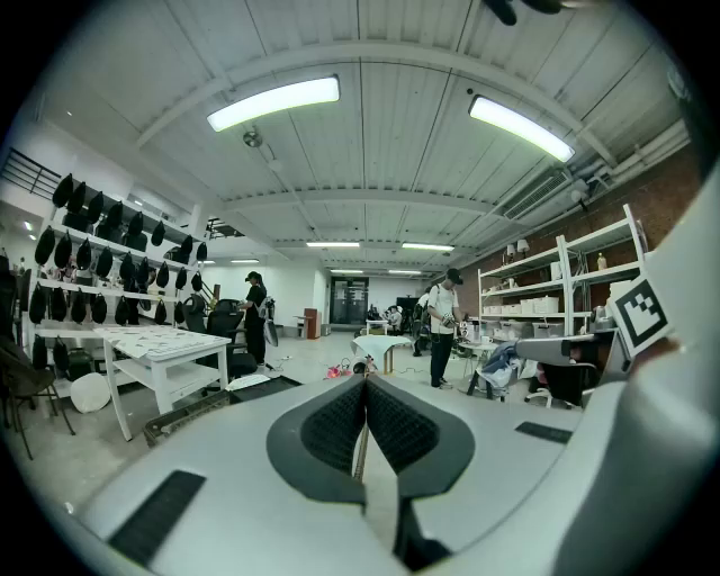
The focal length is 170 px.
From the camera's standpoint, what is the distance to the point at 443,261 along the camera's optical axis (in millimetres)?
5140

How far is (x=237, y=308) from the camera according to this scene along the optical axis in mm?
1722

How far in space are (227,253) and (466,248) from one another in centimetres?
715.0

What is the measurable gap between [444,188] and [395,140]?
1145 millimetres

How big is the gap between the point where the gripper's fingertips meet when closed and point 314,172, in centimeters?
273.0

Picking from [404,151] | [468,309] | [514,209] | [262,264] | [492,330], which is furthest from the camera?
[262,264]

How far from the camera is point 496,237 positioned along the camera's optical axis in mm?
3435

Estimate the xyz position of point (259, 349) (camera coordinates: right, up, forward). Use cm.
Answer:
(-167.9, -94.0, 244.1)

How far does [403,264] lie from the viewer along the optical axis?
5.346 metres

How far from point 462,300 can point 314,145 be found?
512.7 centimetres

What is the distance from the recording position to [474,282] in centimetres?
431.1

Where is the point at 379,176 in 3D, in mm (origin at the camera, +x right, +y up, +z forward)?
(237, 1645, 2150)

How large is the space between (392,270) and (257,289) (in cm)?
392.5

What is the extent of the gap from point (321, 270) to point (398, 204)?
12.198 ft

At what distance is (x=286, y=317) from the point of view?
507.0 centimetres

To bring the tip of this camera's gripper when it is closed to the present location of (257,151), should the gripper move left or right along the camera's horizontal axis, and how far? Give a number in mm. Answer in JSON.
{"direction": "left", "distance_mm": 1351}

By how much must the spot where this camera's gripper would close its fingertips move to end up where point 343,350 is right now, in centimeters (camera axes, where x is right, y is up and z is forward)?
(-47.1, -136.9, 385.1)

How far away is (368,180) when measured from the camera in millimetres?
2257

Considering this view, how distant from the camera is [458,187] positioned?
84.98 inches

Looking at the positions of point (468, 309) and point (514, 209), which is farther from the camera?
point (468, 309)

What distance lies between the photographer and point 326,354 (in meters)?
3.529

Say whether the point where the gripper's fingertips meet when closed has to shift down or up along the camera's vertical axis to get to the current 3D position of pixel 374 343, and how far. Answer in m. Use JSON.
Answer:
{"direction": "down", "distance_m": 0.458}

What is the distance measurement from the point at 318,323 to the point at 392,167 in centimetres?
470.5

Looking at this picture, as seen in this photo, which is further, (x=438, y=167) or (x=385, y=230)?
(x=385, y=230)

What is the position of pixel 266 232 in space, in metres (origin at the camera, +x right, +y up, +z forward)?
(-2.532, 1.549, 3.981)

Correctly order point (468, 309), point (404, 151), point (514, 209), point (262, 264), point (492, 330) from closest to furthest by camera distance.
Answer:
point (404, 151), point (514, 209), point (492, 330), point (468, 309), point (262, 264)

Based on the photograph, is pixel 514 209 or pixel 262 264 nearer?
pixel 514 209
